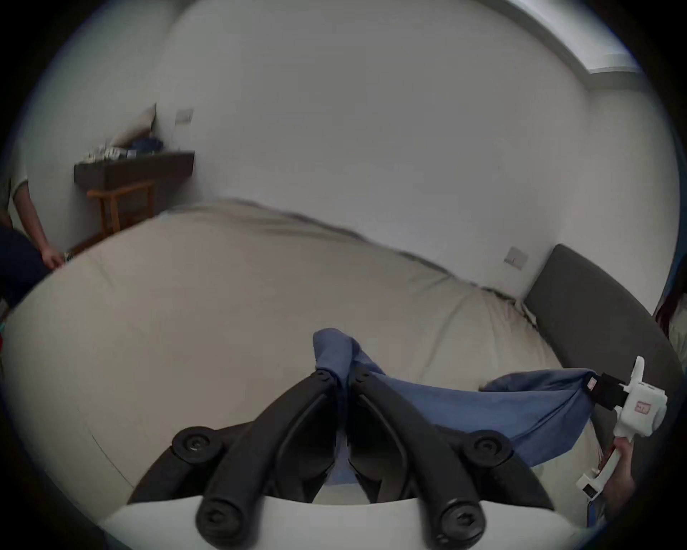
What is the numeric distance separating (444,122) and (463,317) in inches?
33.84

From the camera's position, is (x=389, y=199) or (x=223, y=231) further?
(x=389, y=199)

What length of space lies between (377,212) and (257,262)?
63.1cm

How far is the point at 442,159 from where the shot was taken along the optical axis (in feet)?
2.56

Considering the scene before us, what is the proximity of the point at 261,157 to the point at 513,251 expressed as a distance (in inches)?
58.97

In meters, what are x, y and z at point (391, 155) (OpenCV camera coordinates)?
(0.217, -0.545, 0.805)

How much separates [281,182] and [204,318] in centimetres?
80.4

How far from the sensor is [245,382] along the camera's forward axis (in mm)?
252

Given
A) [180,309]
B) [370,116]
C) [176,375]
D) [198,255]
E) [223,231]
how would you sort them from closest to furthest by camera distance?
1. [176,375]
2. [180,309]
3. [198,255]
4. [223,231]
5. [370,116]

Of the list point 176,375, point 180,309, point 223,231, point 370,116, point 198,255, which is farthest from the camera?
point 370,116

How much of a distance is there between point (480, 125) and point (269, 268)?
3.703 feet

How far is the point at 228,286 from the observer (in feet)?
1.37

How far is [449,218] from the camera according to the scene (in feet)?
2.99

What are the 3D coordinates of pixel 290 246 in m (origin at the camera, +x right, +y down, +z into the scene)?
(-0.186, -0.104, 0.691)

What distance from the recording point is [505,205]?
0.82 m

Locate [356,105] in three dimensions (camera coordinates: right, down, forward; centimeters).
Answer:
(5.6, -76.9, 70.4)

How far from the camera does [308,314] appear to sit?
42.8cm

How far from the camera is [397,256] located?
95.2 centimetres

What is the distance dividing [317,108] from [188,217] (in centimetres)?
73.9

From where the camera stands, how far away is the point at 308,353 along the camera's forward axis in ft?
1.12

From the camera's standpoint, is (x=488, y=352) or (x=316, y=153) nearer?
(x=488, y=352)

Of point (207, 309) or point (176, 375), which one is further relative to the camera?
point (207, 309)

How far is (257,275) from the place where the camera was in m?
0.49
